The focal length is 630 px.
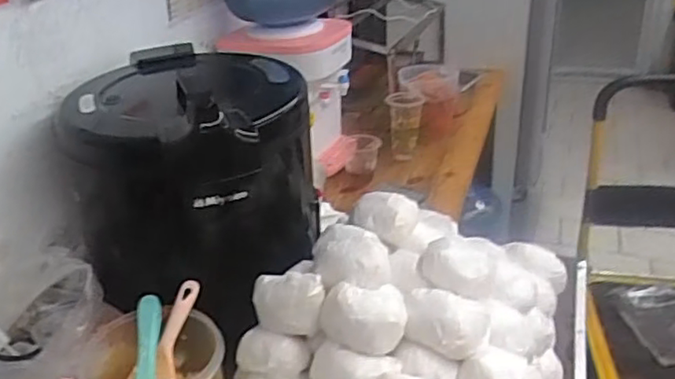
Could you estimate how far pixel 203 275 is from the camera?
3.280 feet

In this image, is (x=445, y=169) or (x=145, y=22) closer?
(x=145, y=22)

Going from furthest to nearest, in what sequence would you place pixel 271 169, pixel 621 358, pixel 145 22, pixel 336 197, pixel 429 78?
1. pixel 621 358
2. pixel 429 78
3. pixel 336 197
4. pixel 145 22
5. pixel 271 169

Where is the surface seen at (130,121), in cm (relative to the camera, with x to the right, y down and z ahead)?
(-28.9, -9.5, 83.6)

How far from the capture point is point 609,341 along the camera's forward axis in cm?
205.1

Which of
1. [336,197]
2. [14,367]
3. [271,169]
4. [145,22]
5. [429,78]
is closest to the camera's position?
[14,367]

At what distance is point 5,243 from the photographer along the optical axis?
947 mm

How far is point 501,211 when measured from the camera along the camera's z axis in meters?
2.332

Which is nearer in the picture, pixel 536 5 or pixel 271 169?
pixel 271 169

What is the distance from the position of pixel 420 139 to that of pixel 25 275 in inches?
39.88

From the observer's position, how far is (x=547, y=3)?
2406 millimetres

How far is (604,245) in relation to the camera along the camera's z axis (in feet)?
8.737

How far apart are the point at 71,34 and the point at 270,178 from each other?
0.438m

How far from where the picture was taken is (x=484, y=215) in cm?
224.3

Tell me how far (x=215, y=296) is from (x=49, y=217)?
12.58 inches

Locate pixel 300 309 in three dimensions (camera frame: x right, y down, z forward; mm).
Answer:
(-49, 145, 776)

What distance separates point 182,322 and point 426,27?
147.2cm

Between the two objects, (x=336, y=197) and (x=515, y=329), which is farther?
(x=336, y=197)

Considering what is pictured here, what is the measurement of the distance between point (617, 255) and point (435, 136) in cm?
142.1

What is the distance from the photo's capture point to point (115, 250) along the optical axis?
0.940m

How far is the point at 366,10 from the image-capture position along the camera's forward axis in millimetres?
1927

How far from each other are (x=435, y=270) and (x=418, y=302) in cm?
4.7

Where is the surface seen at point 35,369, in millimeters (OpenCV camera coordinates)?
(-393, 235, 778)
